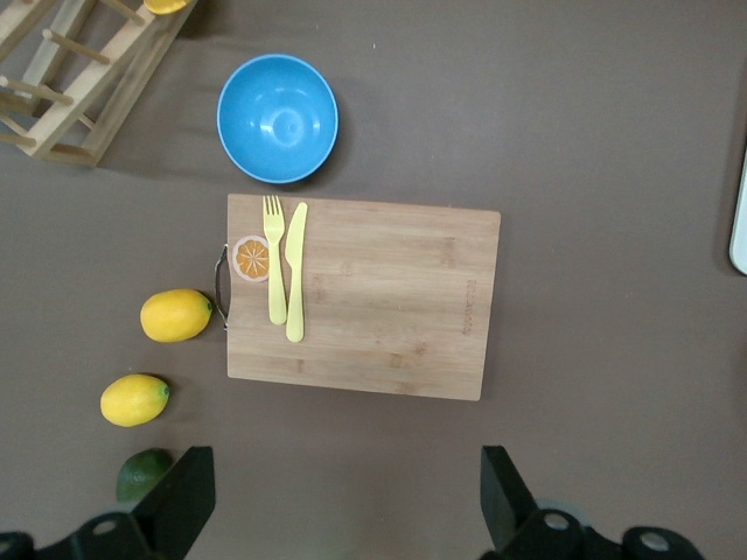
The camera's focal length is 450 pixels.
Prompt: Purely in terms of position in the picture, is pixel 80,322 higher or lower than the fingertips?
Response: Higher.

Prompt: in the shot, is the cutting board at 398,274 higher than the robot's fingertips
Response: Yep.

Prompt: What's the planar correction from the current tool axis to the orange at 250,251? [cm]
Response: 14.5 cm left and 6.9 cm up.

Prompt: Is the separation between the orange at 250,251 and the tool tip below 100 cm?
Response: Yep.

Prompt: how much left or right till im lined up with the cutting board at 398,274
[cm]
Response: 3.5 cm right.

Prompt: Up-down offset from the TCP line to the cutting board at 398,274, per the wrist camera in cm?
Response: 4.1 cm up.

